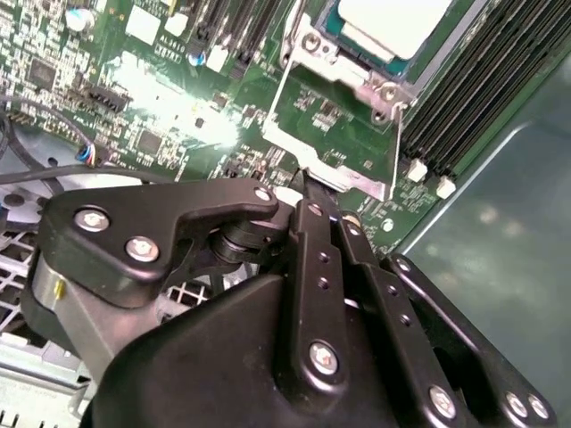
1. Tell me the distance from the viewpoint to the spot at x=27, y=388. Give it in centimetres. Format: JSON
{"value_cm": 16.6}
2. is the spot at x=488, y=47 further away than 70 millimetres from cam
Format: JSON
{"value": true}
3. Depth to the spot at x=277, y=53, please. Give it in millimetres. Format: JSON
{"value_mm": 171}
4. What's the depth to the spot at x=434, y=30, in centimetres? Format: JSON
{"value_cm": 16.5}
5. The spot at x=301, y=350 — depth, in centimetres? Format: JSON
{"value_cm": 6.2}
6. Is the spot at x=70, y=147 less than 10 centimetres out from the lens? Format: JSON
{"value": false}
